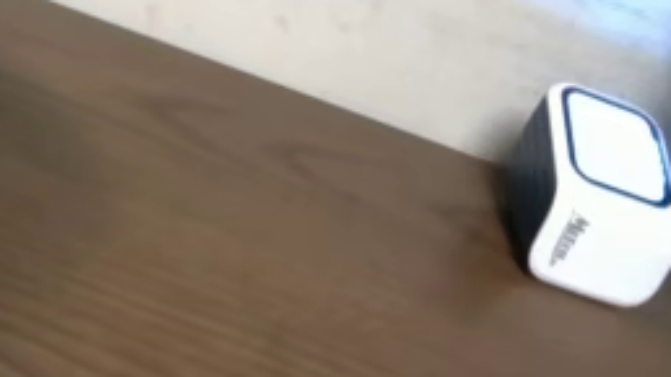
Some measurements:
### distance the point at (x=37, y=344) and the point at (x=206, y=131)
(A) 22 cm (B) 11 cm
A

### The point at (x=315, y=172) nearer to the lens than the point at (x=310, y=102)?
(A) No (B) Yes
B

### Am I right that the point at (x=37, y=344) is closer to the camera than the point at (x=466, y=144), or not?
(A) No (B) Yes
B

